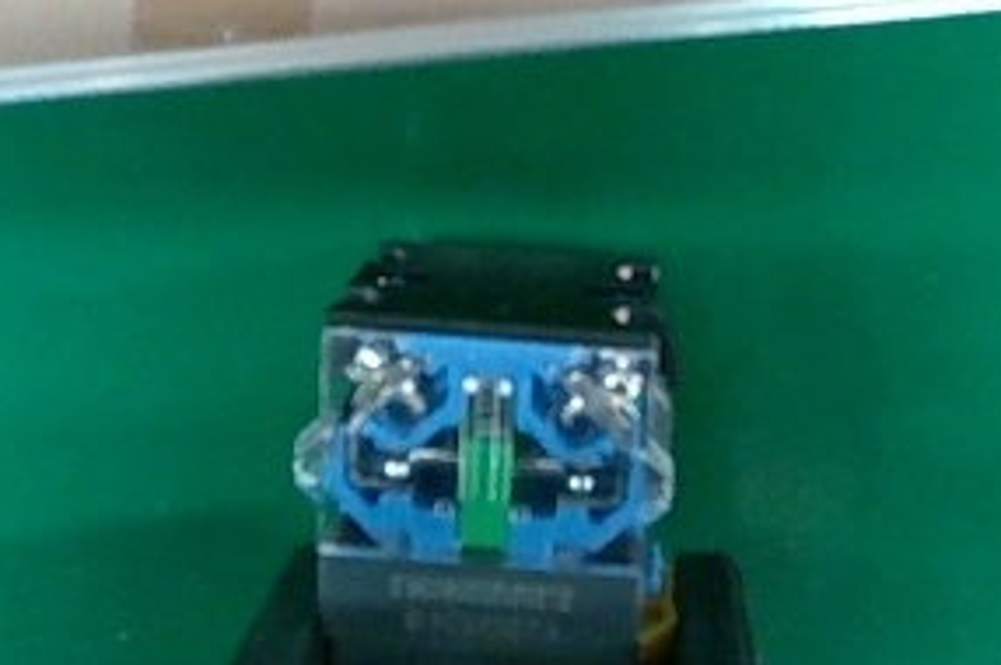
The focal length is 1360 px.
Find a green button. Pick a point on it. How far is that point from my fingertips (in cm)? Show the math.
Where the fingertips would meet: pixel (521, 635), depth ≈ 16.4 cm
Green button: pixel (488, 505), depth ≈ 13.4 cm
Ahead = object depth − fingertip depth = 13.4 − 16.4 = -3.0 cm
Right of the fingertips ≈ -0.1 cm
Down from the fingertips ≈ -2.4 cm
Total distance = √(ahead² + right² + down²) = √((-3.0)² + (-0.1)² + (-2.4)²) = 3.8 cm
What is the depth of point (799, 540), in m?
0.17
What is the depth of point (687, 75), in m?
0.15
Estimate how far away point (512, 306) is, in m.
0.14
